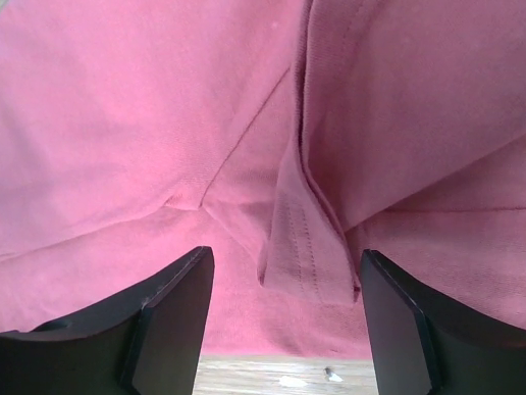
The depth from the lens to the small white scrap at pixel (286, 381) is 22.2 centimeters.
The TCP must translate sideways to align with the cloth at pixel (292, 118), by 0.3 centimeters to the right.
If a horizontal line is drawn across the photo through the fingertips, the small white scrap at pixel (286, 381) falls below it.
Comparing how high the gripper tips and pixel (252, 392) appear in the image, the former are higher.
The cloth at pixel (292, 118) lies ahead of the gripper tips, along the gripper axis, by 3.2 centimeters.
